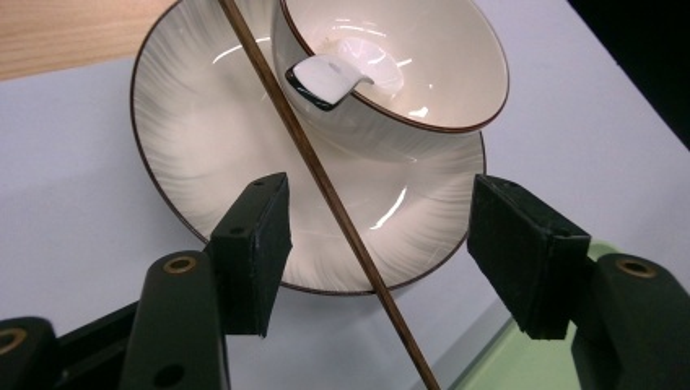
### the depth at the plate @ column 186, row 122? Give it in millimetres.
171 millimeters

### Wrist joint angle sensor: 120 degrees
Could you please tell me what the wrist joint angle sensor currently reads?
120 degrees

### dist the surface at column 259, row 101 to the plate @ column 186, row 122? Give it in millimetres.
42 millimeters

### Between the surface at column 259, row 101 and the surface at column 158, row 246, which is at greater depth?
The surface at column 259, row 101

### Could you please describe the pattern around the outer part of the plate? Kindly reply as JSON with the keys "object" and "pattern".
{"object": "plate", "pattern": "fine radiating lines"}

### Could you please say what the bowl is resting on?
On the plate

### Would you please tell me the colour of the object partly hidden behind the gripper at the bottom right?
Light green

